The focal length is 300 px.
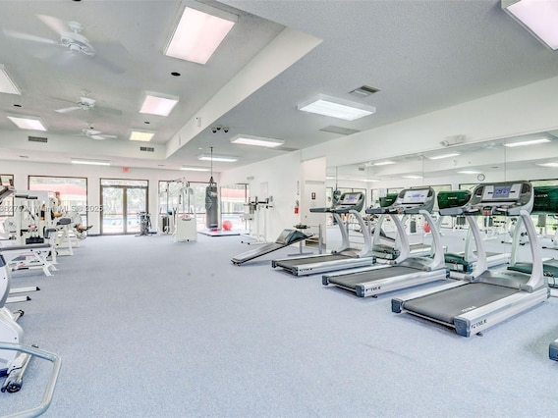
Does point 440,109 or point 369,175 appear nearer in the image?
point 440,109

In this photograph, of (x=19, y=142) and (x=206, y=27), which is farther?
(x=19, y=142)

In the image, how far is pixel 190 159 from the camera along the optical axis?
1040 centimetres

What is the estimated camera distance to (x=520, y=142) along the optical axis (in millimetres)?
4255

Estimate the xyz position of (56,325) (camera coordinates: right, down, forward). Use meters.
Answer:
(-2.17, 1.14, 3.05)

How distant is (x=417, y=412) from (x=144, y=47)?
15.6ft

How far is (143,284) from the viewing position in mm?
4601

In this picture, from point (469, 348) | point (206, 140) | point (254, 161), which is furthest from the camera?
point (254, 161)

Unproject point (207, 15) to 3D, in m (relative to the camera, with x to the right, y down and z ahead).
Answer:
(-0.73, -2.01, 3.16)

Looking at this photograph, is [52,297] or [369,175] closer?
[52,297]

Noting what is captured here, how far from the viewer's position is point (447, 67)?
357 cm

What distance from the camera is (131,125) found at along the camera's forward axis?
7.90 m

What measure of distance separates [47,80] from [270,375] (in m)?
5.83

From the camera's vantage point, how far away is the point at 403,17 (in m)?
2.64

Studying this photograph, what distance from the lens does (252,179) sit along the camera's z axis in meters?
11.4

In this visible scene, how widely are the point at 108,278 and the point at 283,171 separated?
18.9ft

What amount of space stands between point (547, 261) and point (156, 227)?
1257 centimetres

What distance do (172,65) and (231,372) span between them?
4.17 meters

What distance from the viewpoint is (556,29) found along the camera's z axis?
2.68m

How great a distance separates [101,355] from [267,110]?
13.5ft

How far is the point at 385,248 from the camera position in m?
6.04

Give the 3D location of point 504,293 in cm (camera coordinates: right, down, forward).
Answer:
(244, 92, 316)

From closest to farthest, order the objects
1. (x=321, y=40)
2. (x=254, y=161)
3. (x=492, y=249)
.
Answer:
(x=321, y=40)
(x=492, y=249)
(x=254, y=161)
